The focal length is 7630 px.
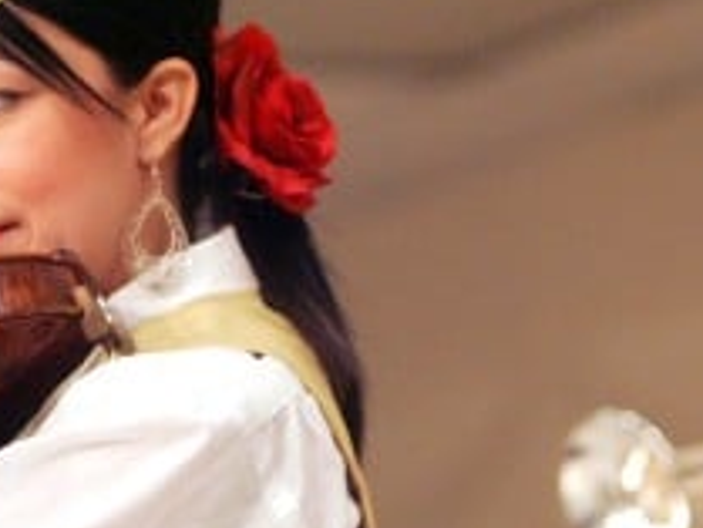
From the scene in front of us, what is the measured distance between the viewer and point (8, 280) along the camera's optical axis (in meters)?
4.32

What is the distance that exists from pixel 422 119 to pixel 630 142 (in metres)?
0.43

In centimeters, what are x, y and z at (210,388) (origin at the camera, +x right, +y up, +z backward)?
(-8, -7, -436)

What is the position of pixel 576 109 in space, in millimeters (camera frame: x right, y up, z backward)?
(407, 280, -13802)

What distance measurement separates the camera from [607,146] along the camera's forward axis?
45.6 ft

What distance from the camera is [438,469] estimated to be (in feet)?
47.7

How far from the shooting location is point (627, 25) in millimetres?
12756

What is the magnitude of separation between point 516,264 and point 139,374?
992cm

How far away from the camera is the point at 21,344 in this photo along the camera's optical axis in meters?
4.34

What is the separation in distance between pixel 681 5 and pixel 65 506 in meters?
8.38

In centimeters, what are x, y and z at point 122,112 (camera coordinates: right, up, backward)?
(-14, 9, -474)

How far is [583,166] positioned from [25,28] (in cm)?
935

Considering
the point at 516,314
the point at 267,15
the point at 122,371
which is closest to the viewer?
the point at 122,371

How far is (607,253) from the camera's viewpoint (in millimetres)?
13903

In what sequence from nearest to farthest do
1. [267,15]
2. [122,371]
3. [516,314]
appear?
[122,371], [267,15], [516,314]

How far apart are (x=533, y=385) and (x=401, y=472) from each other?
56cm

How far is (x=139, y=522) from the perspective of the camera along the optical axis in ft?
13.9

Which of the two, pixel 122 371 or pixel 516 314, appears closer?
pixel 122 371

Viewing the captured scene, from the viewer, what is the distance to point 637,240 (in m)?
13.8

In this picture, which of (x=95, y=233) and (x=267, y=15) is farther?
(x=267, y=15)

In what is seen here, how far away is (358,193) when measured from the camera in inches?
572

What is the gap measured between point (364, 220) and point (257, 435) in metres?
10.4
